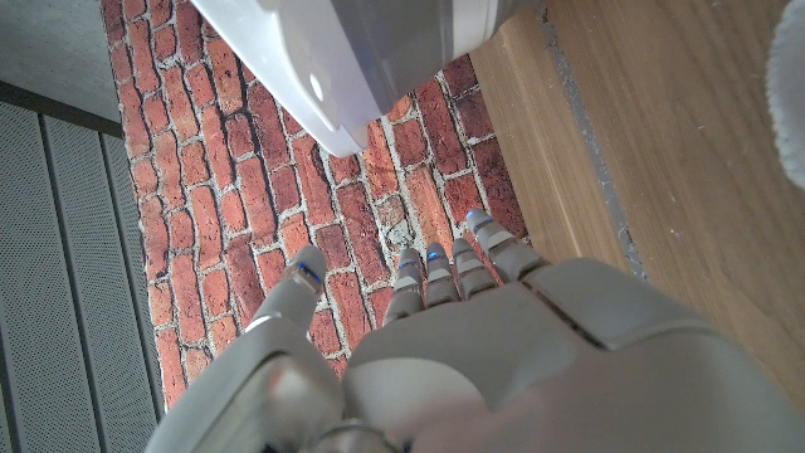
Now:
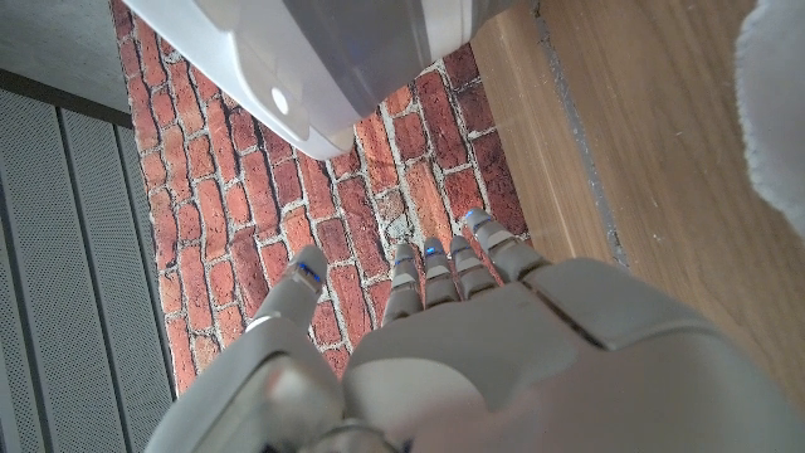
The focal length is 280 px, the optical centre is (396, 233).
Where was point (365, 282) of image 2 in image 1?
[365, 289]
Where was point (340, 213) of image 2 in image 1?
[339, 219]
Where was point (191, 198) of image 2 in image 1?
[184, 205]
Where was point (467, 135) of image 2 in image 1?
[466, 141]
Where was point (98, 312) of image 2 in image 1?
[78, 327]
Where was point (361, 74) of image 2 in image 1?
[388, 68]
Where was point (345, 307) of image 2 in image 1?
[344, 316]
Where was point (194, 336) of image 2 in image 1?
[185, 349]
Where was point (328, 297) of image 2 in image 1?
[327, 305]
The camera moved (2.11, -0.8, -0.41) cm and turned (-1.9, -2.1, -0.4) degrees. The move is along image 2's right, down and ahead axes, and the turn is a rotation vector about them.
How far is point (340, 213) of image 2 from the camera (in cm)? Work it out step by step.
Match in image 1: (339, 219)
Lens distortion: small
With the camera's turn undone = (339, 219) rotated by (1.9, 2.1, 0.4) degrees = (350, 209)
Shift in x = 350 - 340 = 10 px
Pixels from centre = 350 - 396 = -46 px
Depth = (focal length * move right - pixels from centre * move ahead) / shift = (280 * 2.11 - (-46) * (-0.41)) / 10 = (590.8 - 18.86) / 10 = 571.94 / 10 = 57.2 cm
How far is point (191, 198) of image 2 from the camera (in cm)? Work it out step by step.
Match in image 1: (184, 205)
Lens distortion: small
With the camera's turn undone = (184, 205) rotated by (1.9, 2.1, 0.4) degrees = (199, 195)
Shift in x = 199 - 191 = 8 px, too small to triangulate
Estimated depth: about 66.1 cm
